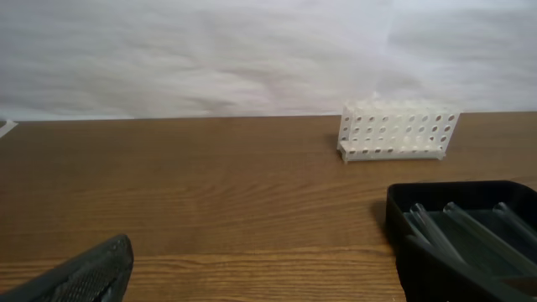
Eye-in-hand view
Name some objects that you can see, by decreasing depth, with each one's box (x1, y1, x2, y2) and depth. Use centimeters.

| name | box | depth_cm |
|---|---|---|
| white test tube rack | [337, 101, 460, 163] | 44.8 |
| clear test tube | [443, 202, 537, 276] | 32.9 |
| clear test tube | [409, 203, 465, 263] | 31.6 |

